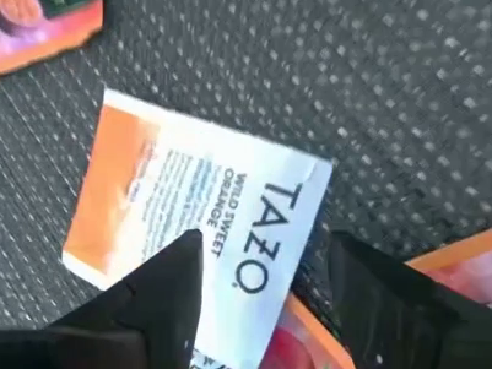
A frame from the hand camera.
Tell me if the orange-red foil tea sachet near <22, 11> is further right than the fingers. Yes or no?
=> No
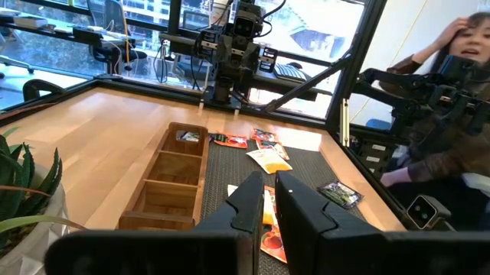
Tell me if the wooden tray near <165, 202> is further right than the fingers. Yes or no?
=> No
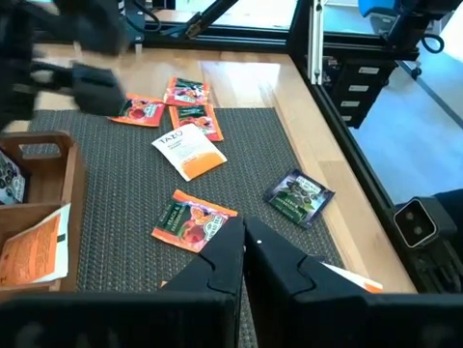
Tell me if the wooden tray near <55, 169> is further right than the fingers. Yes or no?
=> No
